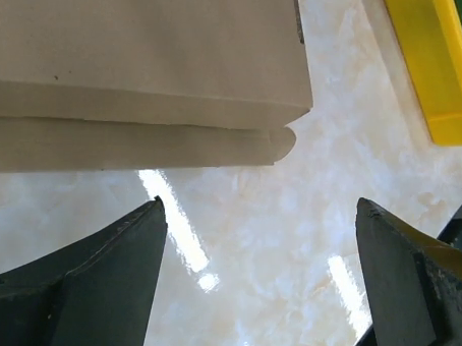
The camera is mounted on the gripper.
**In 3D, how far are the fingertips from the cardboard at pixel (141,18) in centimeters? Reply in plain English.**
10.9 centimeters away.

